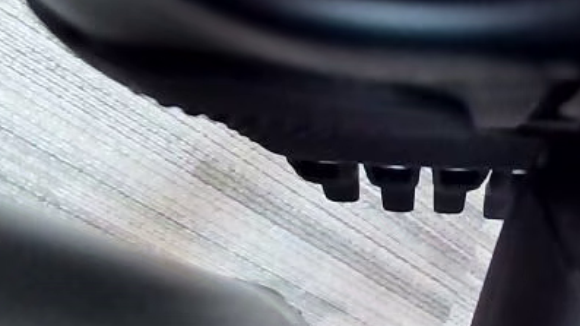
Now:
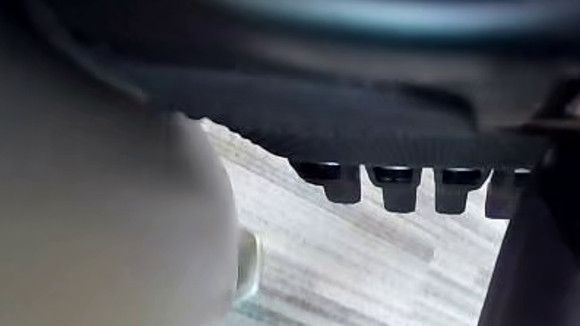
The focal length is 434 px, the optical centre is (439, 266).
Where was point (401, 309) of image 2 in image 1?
out of view
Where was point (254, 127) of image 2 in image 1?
on the gripper
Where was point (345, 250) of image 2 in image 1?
[352, 306]
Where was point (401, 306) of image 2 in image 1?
out of view
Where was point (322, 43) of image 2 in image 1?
on the gripper
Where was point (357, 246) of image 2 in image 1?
[366, 301]
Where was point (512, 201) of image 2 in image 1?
on the gripper
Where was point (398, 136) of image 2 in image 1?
on the gripper
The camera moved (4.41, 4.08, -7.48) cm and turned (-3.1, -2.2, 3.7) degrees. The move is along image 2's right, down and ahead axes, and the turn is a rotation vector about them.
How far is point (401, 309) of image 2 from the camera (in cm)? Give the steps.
Same point in image 1: out of view, so can't triangulate
Estimated depth ≈ 55.6 cm
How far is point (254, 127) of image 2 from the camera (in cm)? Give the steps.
Same point in image 1: it moves with the camera, so can't triangulate
Estimated depth ≈ 6.2 cm
